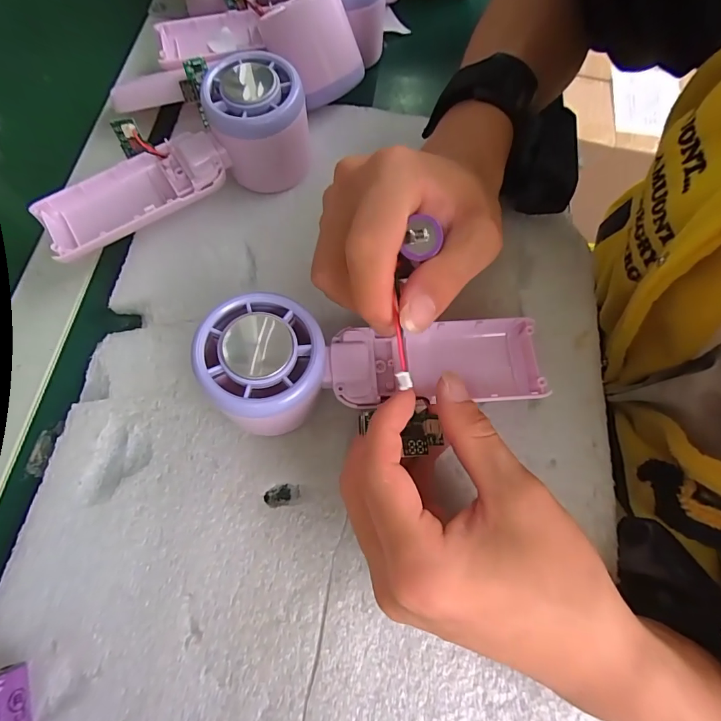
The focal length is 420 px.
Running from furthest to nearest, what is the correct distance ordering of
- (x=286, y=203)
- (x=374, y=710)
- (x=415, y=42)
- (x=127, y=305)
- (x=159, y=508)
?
(x=415, y=42)
(x=286, y=203)
(x=127, y=305)
(x=159, y=508)
(x=374, y=710)

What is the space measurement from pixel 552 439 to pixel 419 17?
35.5cm

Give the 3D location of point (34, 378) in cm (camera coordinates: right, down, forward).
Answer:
(-18.3, 1.0, 23.4)

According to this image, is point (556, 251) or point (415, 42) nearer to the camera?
point (556, 251)

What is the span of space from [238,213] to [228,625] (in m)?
0.228

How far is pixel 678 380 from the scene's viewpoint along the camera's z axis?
22.6cm

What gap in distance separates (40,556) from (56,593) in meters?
0.019

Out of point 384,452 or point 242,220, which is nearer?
point 384,452

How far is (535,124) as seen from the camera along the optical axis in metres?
0.242

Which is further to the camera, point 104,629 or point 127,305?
point 127,305

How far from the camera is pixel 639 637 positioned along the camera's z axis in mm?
144

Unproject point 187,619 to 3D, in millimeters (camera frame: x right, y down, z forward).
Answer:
(-77, 116, 186)

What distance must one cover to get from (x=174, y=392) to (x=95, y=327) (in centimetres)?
6.9

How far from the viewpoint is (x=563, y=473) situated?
212 mm

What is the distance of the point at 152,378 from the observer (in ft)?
0.736

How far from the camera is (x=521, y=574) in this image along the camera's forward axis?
140mm

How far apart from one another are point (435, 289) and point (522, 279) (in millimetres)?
115

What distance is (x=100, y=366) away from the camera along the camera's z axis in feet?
0.741

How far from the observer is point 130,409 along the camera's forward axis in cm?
21.8

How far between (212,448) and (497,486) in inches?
5.54

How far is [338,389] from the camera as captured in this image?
20.1 centimetres

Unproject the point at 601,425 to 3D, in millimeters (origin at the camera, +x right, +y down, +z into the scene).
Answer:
(129, 35, 223)

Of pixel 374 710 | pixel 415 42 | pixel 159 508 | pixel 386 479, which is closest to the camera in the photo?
pixel 386 479
